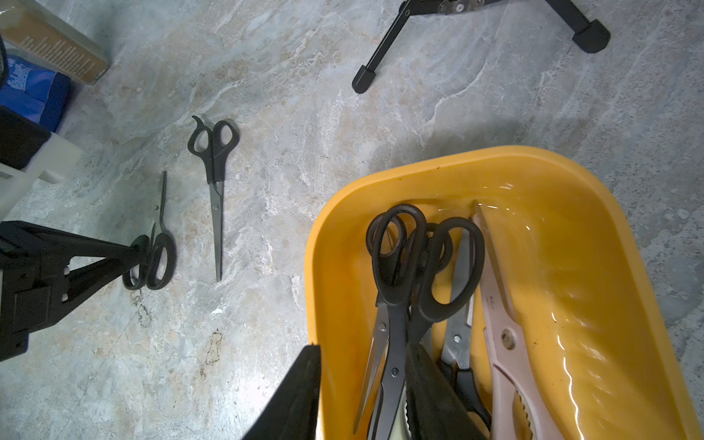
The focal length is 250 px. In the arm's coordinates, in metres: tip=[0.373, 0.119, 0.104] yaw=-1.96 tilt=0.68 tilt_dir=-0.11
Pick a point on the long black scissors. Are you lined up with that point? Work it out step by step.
Long black scissors: pixel (407, 327)
Spot straight below the gripper: (382, 318)
Offset right in the image ≈ 0.015 m
Offset up in the image ≈ -0.003 m
Image right, in the arm's axes = (cos(yaw), sin(yaw)) = (cos(-1.96), sin(-1.96)) = (-0.379, -0.925)
Image up, in the arm's axes = (-sin(yaw), cos(yaw)) = (0.925, -0.379)
Move = offset right × image right + offset up × image up = 0.015 × (-0.379, -0.925) + (-0.003) × (0.925, -0.379) = (-0.008, -0.013) m
Goal = tip + move = (0.373, 0.119) + (-0.008, -0.013) = (0.365, 0.106) m
Distance to move = √((-0.008)² + (-0.013)²) = 0.015 m
Lined up (within 0.02 m)? 0.015 < 0.02, so yes
